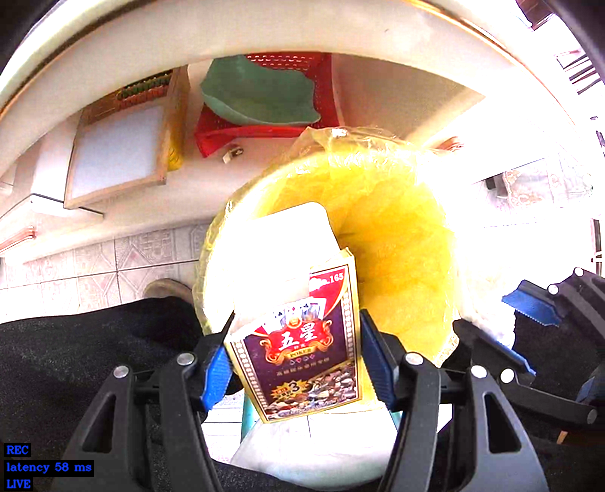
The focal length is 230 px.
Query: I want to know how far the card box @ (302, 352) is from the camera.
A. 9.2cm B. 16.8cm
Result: A
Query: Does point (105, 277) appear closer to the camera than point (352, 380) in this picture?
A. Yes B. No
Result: B
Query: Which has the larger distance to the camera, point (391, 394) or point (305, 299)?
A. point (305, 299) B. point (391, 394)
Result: A
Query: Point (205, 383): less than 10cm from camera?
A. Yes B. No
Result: A
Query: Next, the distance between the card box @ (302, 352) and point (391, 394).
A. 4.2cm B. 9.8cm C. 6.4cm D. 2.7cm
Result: A
